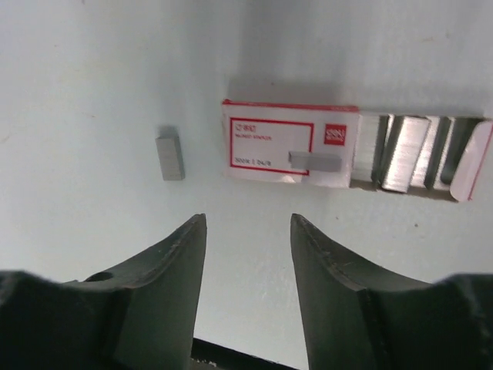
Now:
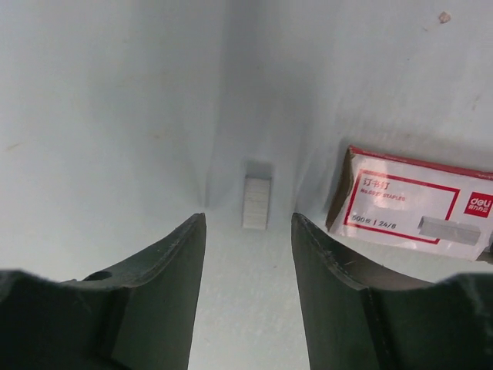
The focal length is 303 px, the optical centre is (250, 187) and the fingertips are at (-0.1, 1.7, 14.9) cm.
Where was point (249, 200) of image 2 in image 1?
[163, 158]
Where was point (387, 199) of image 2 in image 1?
[257, 140]
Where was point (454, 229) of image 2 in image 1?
[318, 159]
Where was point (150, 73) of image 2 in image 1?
[77, 67]
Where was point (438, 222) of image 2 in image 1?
[303, 155]
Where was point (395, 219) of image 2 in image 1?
[268, 157]
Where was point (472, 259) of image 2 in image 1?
[346, 187]
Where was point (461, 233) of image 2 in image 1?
[325, 163]
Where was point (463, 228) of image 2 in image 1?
[325, 158]
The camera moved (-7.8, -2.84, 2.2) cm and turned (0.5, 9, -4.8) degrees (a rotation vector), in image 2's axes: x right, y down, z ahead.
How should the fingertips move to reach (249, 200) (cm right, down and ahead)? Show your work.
In image 1: (163, 158)
Lens distortion: small
With the camera's turn undone = (163, 158) rotated by (-0.5, -9, 4.8) degrees = (112, 149)
Disparity in x = 112 - 249 = -137 px
Pixels from centre = 112 - 250 = -138 px
Depth = (focal length * move right - pixels from centre * move ahead) / disparity = (303 * (-7.8) - (-138) * 2.2) / (-137) = (-2363.4 - (-303.6)) / (-137) = -2059.8 / (-137) = 15.0 cm
Right of the camera = (x - centre x) * depth / focal length = (249 - 250) * 15.0 / 303 = 0.0 cm
Down from the camera = (y - centre y) * depth / focal length = (200 - 187) * 15.0 / 303 = 0.6 cm
Offset = (right, down, depth) - fingertips = (0.0, 0.6, 15.0) - (-0.1, 1.7, 14.9) = (0.1, -1.1, 0.1) cm
Is that point where the fingertips would close? maybe
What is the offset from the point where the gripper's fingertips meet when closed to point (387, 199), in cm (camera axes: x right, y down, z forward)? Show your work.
In image 1: (257, 140)
Lens distortion: small
With the camera's turn undone = (257, 140) rotated by (-0.5, -9, 4.8) degrees = (213, 141)
Disparity in x = 213 - 387 = -174 px
Pixels from centre = 213 - 250 = -37 px
Depth = (focal length * move right - pixels from centre * move ahead) / disparity = (303 * (-7.8) - (-37) * 2.2) / (-174) = (-2363.4 - (-81.4)) / (-174) = -2282 / (-174) = 13.1 cm
Right of the camera = (x - centre x) * depth / focal length = (387 - 250) * 13.1 / 303 = 5.9 cm
Down from the camera = (y - centre y) * depth / focal length = (199 - 187) * 13.1 / 303 = 0.5 cm
Offset = (right, down, depth) - fingertips = (5.9, 0.5, 13.1) - (-0.1, 1.7, 14.9) = (6.0, -1.2, -1.8) cm
Is that point where the fingertips would close? no
